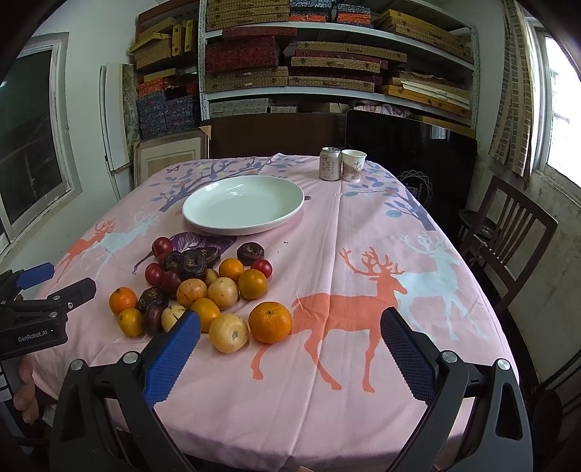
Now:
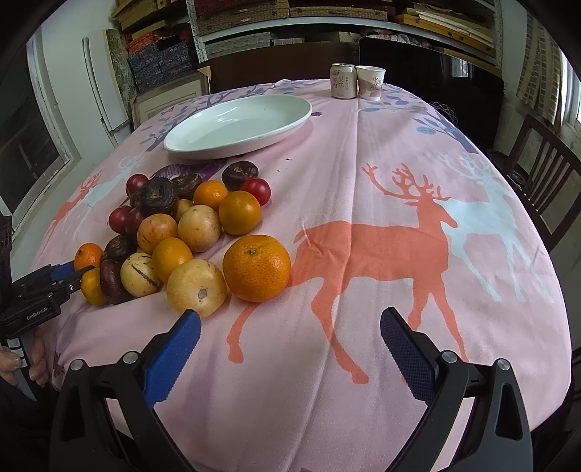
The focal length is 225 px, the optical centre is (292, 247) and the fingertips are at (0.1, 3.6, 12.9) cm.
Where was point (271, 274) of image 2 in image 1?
[281, 326]
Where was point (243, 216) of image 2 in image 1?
[256, 287]
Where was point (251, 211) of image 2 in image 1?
[261, 283]
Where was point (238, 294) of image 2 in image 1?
[257, 337]
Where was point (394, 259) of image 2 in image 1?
[358, 318]
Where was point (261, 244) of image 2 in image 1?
[275, 308]
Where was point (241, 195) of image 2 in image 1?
[254, 272]
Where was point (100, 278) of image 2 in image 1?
[145, 319]
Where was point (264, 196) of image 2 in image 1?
[268, 272]
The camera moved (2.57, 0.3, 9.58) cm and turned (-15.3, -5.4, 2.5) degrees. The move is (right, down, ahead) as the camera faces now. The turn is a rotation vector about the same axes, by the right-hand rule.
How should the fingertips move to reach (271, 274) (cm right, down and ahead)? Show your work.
In image 1: (281, 326)
Lens distortion: small
Corrected for the turn = (281, 326) rotated by (15.3, 5.4, -2.5) degrees = (304, 263)
Parallax in x = 304 − 271 = 33 px
Pixels from centre = 304 − 292 = 12 px
Depth = (focal length × move right − pixels from centre × move ahead) ÷ parallax = (225 × 2.57 − 12 × 9.58) ÷ 33 = (578.25 − 114.96) ÷ 33 = 463.29 ÷ 33 = 14.0 cm
Right of the camera = (x − centre x) × depth ÷ focal length = (271 − 292) × 14.0 ÷ 225 = -1.3 cm
Down from the camera = (y − centre y) × depth ÷ focal length = (274 − 247) × 14.0 ÷ 225 = 1.7 cm
From the fingertips = (right, down, depth) − fingertips = (-1.3, 1.7, 14.0) − (0.1, 3.6, 12.9) = (-1.4, -1.9, 1.1) cm
Would closing now pinch that exact spot? no
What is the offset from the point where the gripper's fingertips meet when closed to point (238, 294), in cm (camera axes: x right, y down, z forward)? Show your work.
In image 1: (257, 337)
Lens distortion: small
Corrected for the turn = (257, 337) rotated by (15.3, 5.4, -2.5) degrees = (283, 273)
Parallax in x = 283 − 238 = 45 px
Pixels from centre = 283 − 292 = -9 px
Depth = (focal length × move right − pixels from centre × move ahead) ÷ parallax = (225 × 2.57 − (-9) × 9.58) ÷ 45 = (578.25 − (-86.22)) ÷ 45 = 664.47 ÷ 45 = 14.8 cm
Right of the camera ≈ -3.7 cm
Down from the camera ≈ 3.2 cm
From the fingertips = (right, down, depth) − fingertips = (-3.7, 3.2, 14.8) − (0.1, 3.6, 12.9) = (-3.8, -0.4, 1.9) cm
Would closing now pinch that exact spot? no
